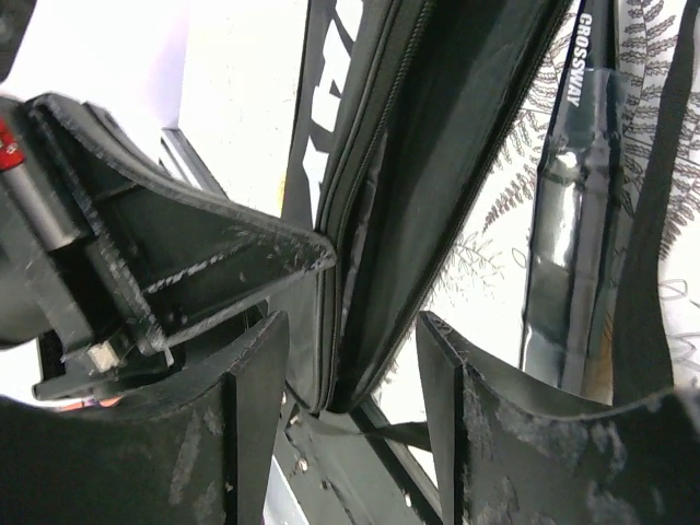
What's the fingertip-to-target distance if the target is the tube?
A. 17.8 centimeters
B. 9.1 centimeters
B
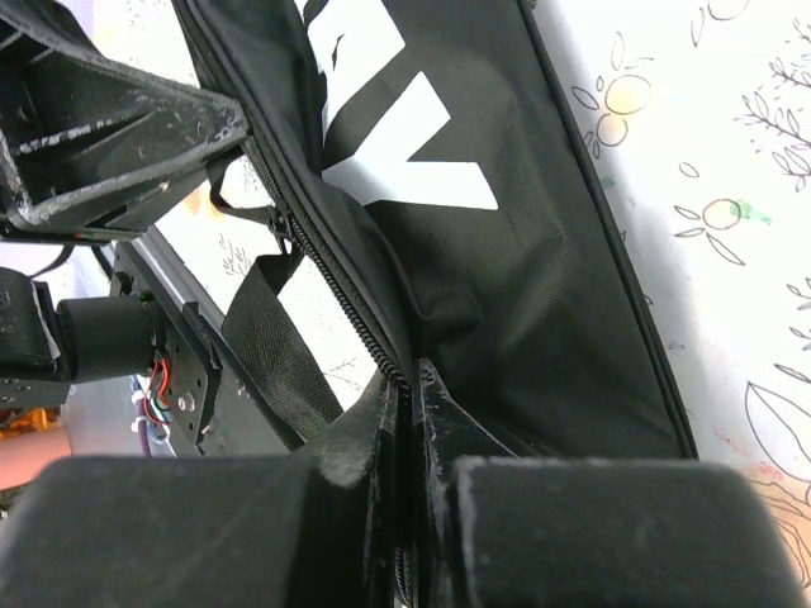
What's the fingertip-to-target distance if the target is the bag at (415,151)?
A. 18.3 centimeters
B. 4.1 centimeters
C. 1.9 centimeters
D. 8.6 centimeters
D
